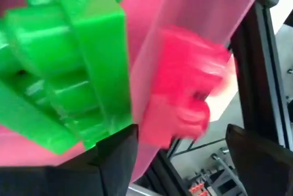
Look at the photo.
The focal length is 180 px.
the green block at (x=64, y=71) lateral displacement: 6 centimetres to the left
